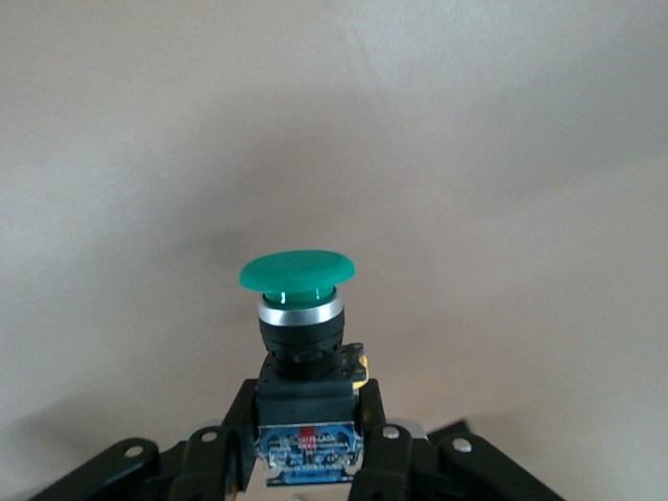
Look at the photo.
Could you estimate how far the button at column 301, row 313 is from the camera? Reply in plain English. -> Looking through the camera, the button at column 301, row 313 is about 12.9 centimeters away.
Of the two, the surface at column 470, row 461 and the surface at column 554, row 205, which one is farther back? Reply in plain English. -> Of the surface at column 470, row 461 and the surface at column 554, row 205, the more remote from the camera is the surface at column 554, row 205.
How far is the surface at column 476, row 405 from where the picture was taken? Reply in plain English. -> The depth of the surface at column 476, row 405 is 39.6 centimeters.
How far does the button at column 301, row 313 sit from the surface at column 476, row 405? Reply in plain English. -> Going straight from the surface at column 476, row 405 to the button at column 301, row 313 covers 33.3 centimeters.
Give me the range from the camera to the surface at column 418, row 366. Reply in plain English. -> The range from the camera to the surface at column 418, row 366 is 37.6 centimeters.
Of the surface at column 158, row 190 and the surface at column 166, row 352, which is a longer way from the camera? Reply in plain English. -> Looking at the surface at column 158, row 190 and the surface at column 166, row 352, the one further back is the surface at column 166, row 352.
